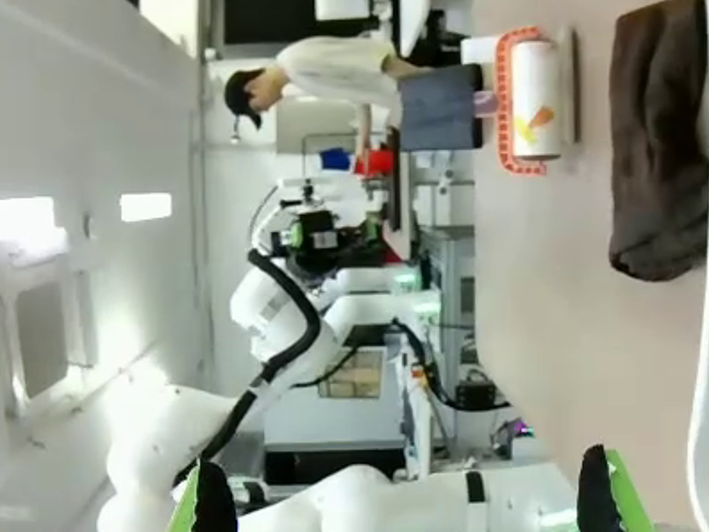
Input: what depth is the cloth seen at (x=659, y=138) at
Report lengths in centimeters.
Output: Somewhere near 35.7 centimeters.
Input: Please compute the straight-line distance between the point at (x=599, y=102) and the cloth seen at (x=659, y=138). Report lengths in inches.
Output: They're about 6.2 inches apart.
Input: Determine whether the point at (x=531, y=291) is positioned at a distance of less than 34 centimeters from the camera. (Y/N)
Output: N
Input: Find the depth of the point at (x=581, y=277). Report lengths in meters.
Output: Close to 0.564 meters.
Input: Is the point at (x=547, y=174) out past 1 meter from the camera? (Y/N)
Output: N
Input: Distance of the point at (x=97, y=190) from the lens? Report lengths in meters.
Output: Approximately 3.552 meters.
